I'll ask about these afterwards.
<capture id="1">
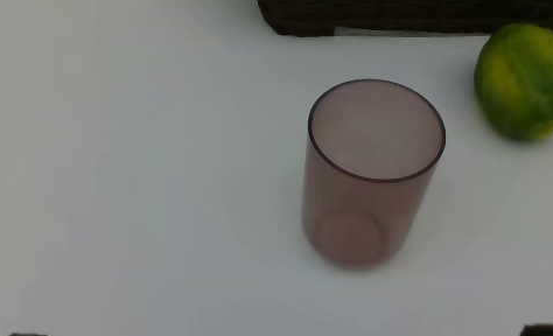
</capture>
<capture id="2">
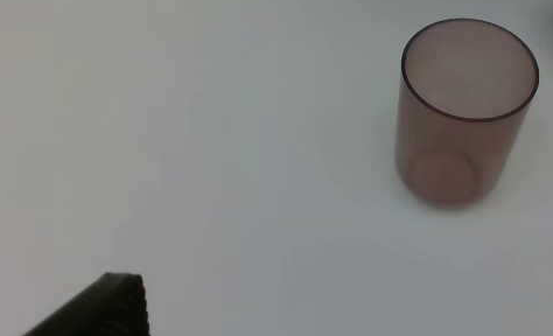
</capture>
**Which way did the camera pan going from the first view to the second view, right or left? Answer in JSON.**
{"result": "left"}

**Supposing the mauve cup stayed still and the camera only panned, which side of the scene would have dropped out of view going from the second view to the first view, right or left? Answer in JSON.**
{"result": "left"}

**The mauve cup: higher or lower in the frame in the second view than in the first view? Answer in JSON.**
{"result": "higher"}

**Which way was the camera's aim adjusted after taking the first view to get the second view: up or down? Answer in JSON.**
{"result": "down"}

